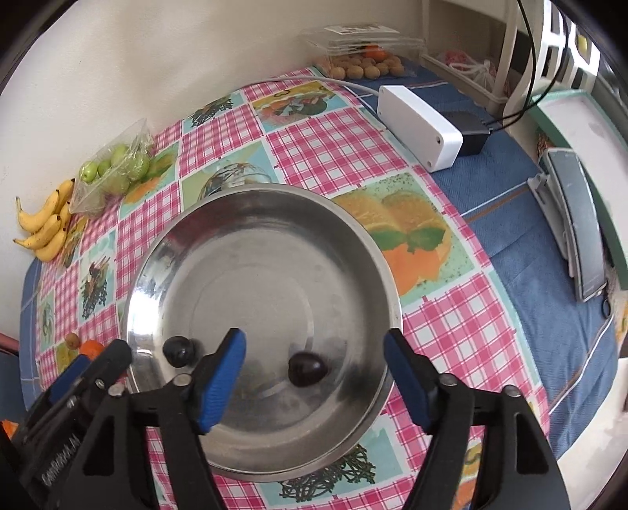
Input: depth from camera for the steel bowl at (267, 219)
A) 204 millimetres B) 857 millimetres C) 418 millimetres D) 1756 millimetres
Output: A
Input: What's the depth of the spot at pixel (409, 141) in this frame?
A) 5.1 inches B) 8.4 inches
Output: B
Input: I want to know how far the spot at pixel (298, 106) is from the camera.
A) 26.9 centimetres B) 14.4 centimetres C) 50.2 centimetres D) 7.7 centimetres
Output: A
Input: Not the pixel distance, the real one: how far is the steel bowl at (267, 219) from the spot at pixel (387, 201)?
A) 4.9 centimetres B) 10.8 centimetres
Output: B
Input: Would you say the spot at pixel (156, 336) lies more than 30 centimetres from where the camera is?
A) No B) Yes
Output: A
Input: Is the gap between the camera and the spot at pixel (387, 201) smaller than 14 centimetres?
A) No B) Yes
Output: A
